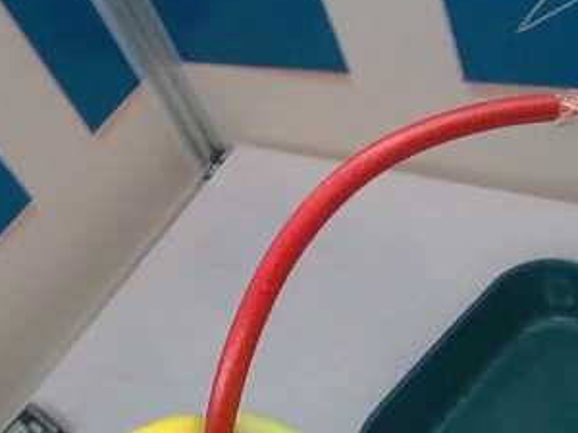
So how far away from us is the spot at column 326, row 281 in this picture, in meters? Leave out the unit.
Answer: 0.779
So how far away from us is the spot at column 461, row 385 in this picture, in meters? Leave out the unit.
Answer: 0.635
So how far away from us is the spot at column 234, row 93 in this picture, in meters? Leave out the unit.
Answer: 0.921
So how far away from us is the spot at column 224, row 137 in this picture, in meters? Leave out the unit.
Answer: 1.009
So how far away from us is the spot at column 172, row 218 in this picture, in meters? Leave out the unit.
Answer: 0.994
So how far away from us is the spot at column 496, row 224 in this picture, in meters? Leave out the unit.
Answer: 0.756
